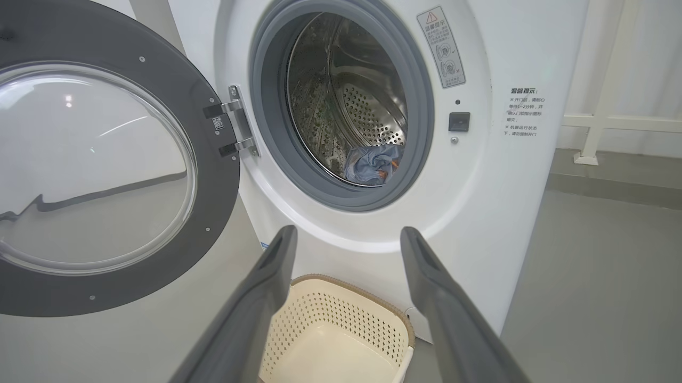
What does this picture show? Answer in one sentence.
A gripper with two dark fingers is in front of an open white front-loading washing machine with a small bundle of fabric inside, and a cream-colored basket sits on the floor below.
Less than 10 in between the lens and the point at <617, 219>? Yes or no?
No.
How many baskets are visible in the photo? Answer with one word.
One
What distance separates the point at <338, 354> from the camera? In inches, please. No need to be exact.
22
need distance the basket at pixel <341, 319> to the point at <324, 347>
In inches, please. No need to be exact.
3
Is the basket at pixel <341, 319> more than 50 in from where the picture was taken? Yes or no?
No.
